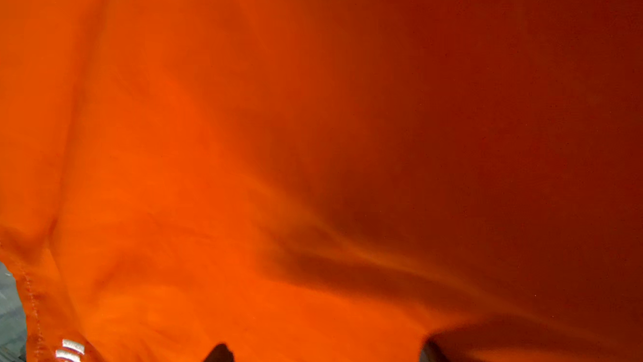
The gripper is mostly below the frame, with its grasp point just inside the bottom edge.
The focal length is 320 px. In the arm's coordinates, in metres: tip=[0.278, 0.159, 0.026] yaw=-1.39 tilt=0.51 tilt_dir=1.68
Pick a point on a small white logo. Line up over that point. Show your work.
Small white logo: pixel (62, 354)
Spot straight below the gripper: (338, 324)
Offset right in the picture ~ -0.222 m
Offset up in the picture ~ -0.132 m
Picture right, in the arm's axes = (cos(yaw), sin(yaw)) = (cos(-1.39), sin(-1.39)) = (0.180, -0.984)
Picture up, in the arm's axes = (-sin(yaw), cos(yaw)) = (0.984, 0.180)
Move = offset right * picture right + offset up * picture up = -0.222 * (0.180, -0.984) + (-0.132) * (0.984, 0.180) = (-0.170, 0.195) m
Goal = tip + move = (0.278, 0.159) + (-0.170, 0.195) = (0.108, 0.354) m
Distance to move = sqrt((-0.170)**2 + 0.195**2) = 0.259 m
Lined up before moving (within 0.02 m)? 0.259 >= 0.02, so no
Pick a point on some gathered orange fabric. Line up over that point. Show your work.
Gathered orange fabric: pixel (315, 131)
Spot straight below the gripper: (338, 324)
Offset right in the picture ~ -0.007 m
Offset up in the picture ~ 0.061 m
Picture right, in the arm's axes = (cos(yaw), sin(yaw)) = (cos(-1.39), sin(-1.39)) = (0.180, -0.984)
Picture up, in the arm's axes = (-sin(yaw), cos(yaw)) = (0.984, 0.180)
Move = offset right * picture right + offset up * picture up = -0.007 * (0.180, -0.984) + 0.061 * (0.984, 0.180) = (0.059, 0.018) m
Goal = tip + move = (0.278, 0.159) + (0.059, 0.018) = (0.337, 0.177) m
Distance to move = sqrt(0.059**2 + 0.018**2) = 0.062 m
Lined up before moving (within 0.02 m)? 0.062 >= 0.02, so no
